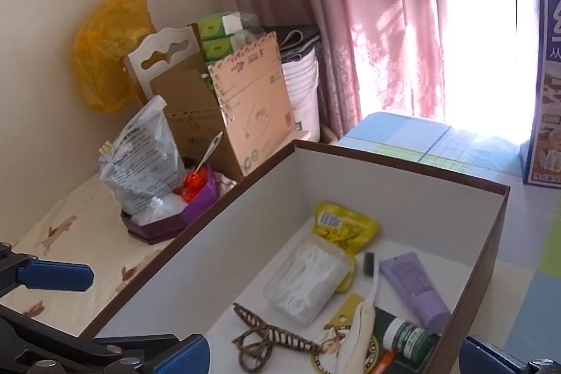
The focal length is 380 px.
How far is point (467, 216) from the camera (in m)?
0.366
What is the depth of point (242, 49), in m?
1.044
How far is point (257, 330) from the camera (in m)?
0.362
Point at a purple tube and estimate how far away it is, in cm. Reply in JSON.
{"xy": [413, 284], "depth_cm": 37.6}
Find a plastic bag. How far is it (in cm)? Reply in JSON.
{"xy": [167, 209], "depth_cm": 96.9}
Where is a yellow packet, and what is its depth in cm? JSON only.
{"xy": [346, 222], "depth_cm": 44.3}
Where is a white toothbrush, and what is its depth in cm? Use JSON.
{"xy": [358, 348], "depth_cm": 34.3}
